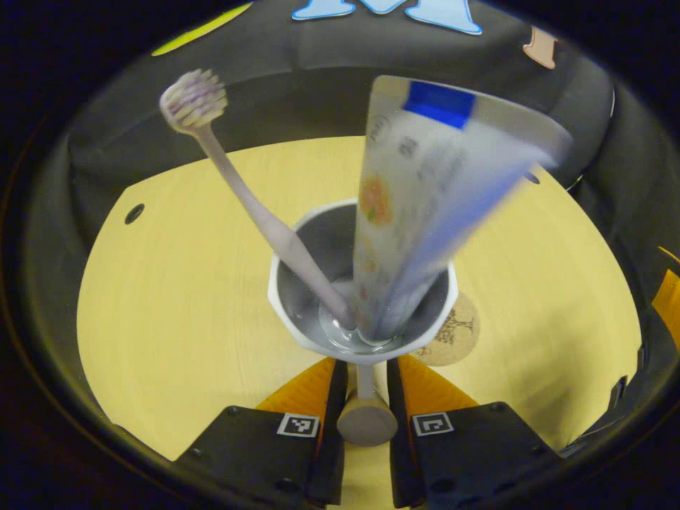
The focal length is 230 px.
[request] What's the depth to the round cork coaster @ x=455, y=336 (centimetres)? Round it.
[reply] 20
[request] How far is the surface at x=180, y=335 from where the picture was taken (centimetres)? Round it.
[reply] 20
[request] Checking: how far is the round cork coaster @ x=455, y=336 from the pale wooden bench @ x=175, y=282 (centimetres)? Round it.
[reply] 34
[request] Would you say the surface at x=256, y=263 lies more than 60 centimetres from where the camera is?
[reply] no
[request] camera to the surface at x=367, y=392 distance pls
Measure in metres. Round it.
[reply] 0.09
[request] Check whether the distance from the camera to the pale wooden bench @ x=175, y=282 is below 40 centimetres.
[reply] yes
